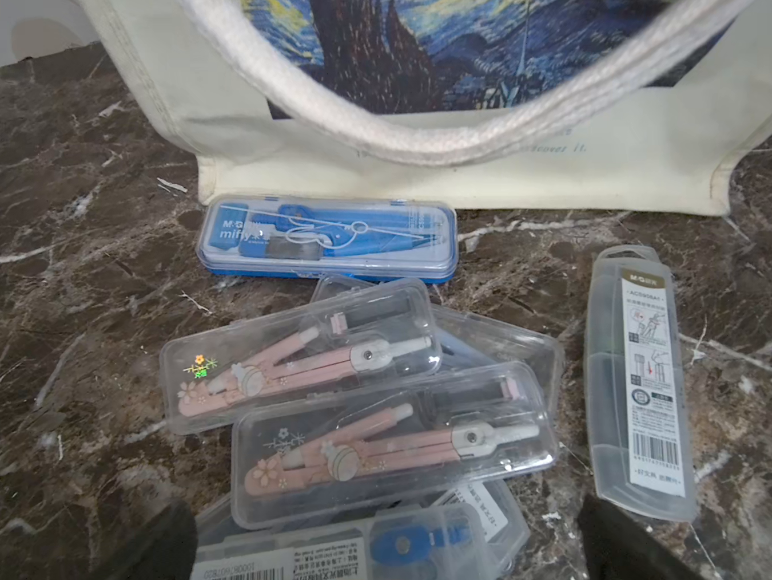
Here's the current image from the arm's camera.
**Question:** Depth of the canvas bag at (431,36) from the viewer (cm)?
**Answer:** 17.6 centimetres.

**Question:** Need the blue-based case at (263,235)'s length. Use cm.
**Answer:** 15.6 centimetres.

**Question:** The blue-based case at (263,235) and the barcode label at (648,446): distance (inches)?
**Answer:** 9.0 inches.

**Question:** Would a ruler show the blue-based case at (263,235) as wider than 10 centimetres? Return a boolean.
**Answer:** False

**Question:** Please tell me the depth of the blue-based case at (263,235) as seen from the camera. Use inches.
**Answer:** 9.2 inches.

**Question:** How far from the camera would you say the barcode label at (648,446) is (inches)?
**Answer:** 7.0 inches.

